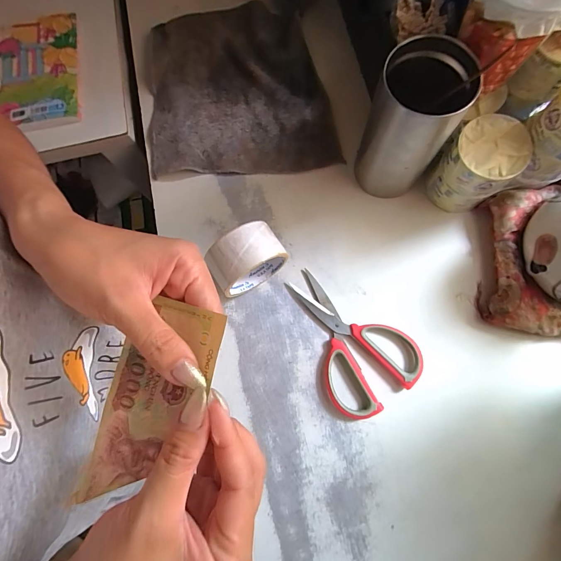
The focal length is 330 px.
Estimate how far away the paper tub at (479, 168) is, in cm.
39.5
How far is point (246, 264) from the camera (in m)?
0.362
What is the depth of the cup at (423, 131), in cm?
37.4
